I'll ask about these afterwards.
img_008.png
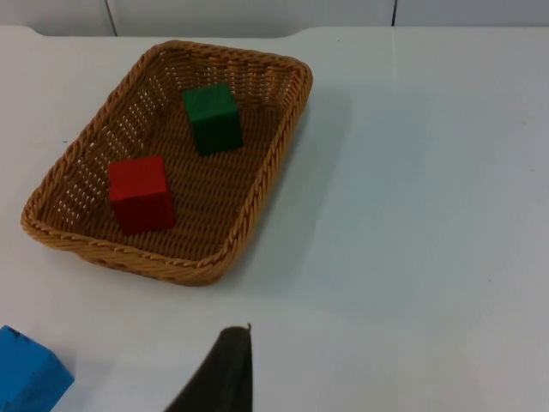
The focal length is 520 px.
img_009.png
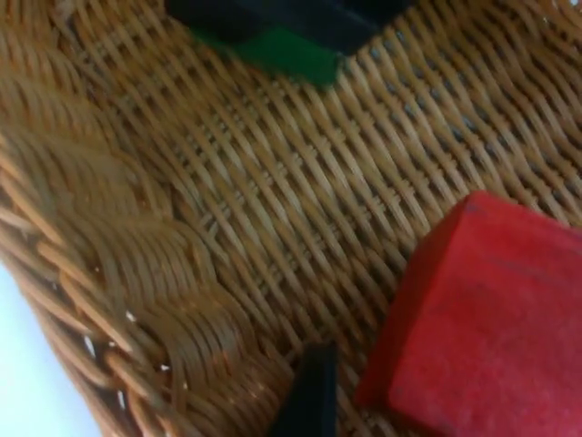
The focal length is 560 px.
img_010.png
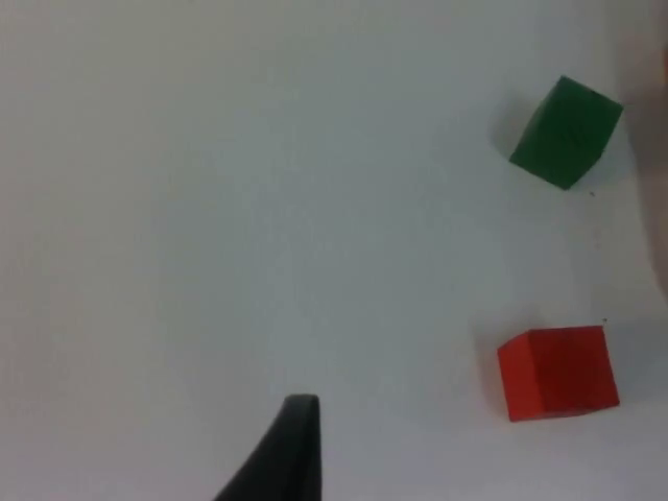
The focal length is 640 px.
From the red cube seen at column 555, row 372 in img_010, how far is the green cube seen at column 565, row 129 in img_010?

Around 170 mm.

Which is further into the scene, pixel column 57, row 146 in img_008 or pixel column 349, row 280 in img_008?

Farther: pixel column 57, row 146 in img_008

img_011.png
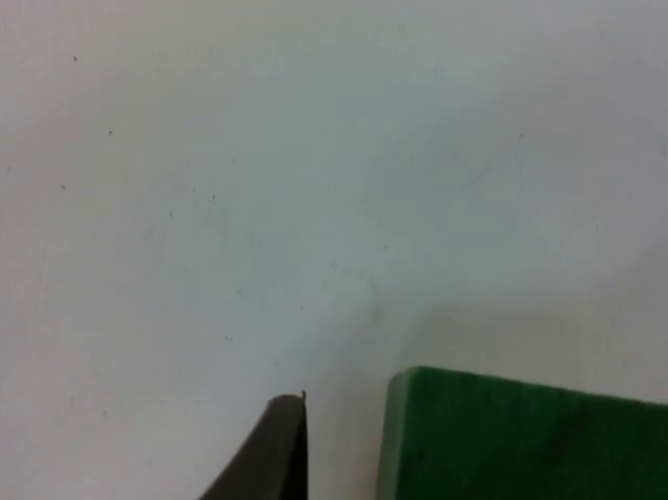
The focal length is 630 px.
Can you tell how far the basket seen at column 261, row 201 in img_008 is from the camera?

Its depth is about 445 mm.

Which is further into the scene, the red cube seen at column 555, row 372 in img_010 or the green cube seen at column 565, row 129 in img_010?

The green cube.

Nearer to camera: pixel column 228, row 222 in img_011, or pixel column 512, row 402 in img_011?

The closer one is pixel column 512, row 402 in img_011.

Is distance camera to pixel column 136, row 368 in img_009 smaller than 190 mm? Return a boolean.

true

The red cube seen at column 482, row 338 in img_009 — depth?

The camera is 109 mm from the red cube seen at column 482, row 338 in img_009.

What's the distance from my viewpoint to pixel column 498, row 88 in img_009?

Roughly 180 mm from the viewpoint.

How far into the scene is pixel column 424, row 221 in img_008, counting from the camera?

I'd say 501 mm.

